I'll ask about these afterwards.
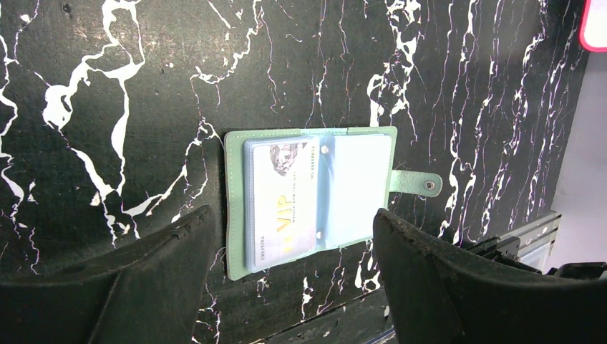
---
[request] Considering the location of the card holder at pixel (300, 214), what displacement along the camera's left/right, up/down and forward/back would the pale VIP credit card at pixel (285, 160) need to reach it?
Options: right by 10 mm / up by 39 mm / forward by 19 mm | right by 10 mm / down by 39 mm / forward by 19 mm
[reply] right by 10 mm / down by 39 mm / forward by 19 mm
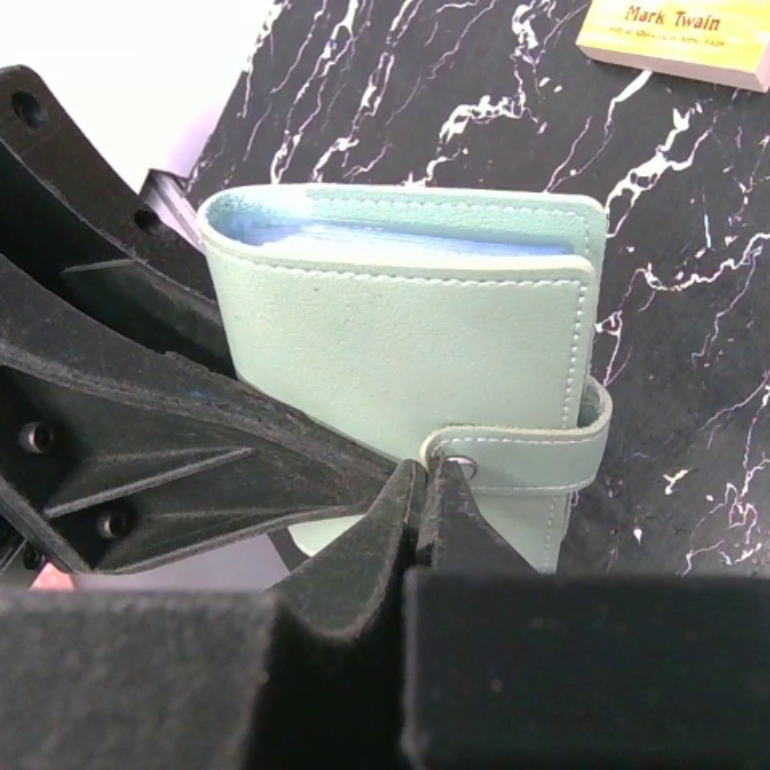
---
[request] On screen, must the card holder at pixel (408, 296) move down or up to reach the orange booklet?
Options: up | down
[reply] up
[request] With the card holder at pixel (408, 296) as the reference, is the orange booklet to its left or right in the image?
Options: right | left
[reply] right
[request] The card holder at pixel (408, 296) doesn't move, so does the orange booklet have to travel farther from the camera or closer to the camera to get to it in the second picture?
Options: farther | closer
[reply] closer
